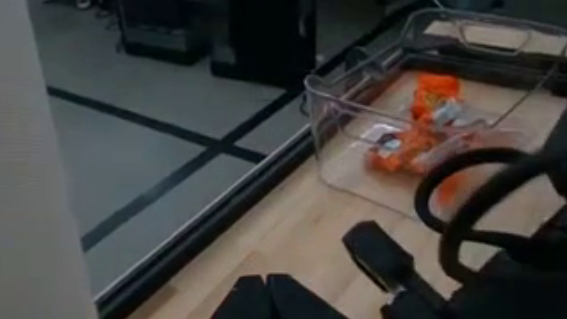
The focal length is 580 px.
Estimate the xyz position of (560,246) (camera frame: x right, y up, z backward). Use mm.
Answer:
(121, -39, -272)

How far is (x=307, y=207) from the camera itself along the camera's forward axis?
0.570m

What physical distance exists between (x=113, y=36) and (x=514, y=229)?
3221mm

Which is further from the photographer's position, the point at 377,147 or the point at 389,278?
the point at 377,147

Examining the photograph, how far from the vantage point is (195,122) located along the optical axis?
8.068ft

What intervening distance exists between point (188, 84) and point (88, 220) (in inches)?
41.41

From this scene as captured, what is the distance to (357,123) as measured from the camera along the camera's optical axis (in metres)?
0.694

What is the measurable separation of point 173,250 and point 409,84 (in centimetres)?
41.7

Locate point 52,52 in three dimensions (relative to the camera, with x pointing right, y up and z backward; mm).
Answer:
(-1341, 624, -3246)

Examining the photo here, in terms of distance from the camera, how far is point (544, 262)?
27.0 centimetres

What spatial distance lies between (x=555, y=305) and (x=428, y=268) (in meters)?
0.246

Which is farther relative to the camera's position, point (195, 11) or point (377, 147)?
point (195, 11)

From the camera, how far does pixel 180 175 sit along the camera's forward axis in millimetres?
2128

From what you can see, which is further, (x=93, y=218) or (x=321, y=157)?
(x=93, y=218)

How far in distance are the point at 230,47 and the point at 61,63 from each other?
1041mm

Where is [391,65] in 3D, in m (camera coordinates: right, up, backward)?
(0.138, 0.123, -0.797)

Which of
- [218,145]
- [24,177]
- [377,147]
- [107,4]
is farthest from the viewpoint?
[107,4]

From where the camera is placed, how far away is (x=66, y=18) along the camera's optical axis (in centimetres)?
374.4

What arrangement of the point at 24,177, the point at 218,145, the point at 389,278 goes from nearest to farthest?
the point at 24,177
the point at 389,278
the point at 218,145

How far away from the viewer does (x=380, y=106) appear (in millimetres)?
734

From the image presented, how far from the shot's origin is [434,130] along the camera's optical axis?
2.066 ft

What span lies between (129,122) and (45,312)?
2428 mm

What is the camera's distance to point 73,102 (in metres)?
2.694
